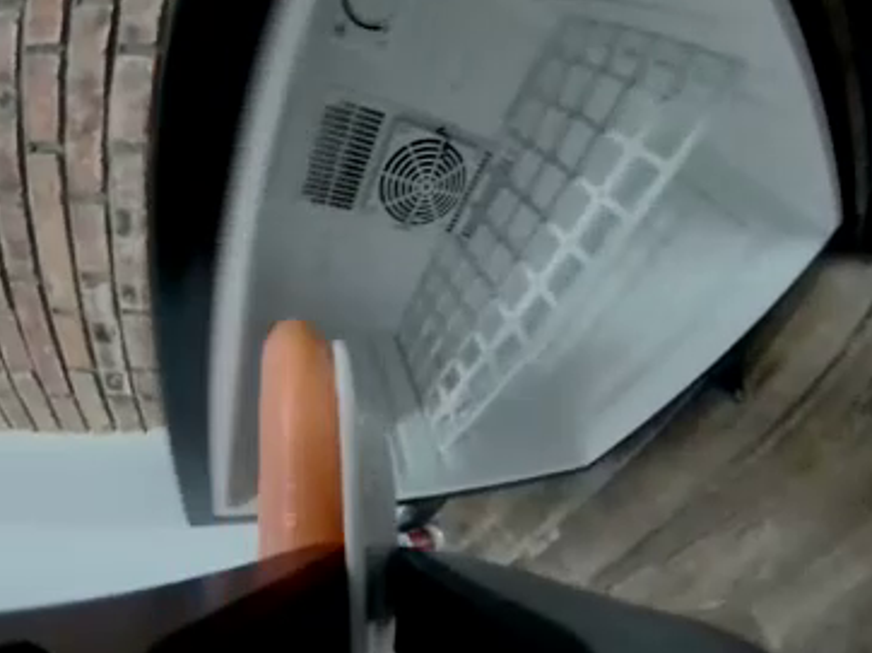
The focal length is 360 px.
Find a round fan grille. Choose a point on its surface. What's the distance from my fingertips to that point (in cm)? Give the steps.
Where the fingertips would meet: at (362, 532), depth: about 10.7 cm
Round fan grille: at (422, 181), depth: about 29.1 cm
Forward = object depth - fingertip depth = 29.1 - 10.7 = 18.4 cm
Right of the fingertips: about 3.9 cm
Down from the fingertips: about -20.6 cm
Distance = sqrt(forward^2 + right^2 + down^2) = sqrt(18.4^2 + 3.9^2 + (-20.6)^2) = 27.9 cm
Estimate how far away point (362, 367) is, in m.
0.386
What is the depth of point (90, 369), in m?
0.527
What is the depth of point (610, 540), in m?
0.431
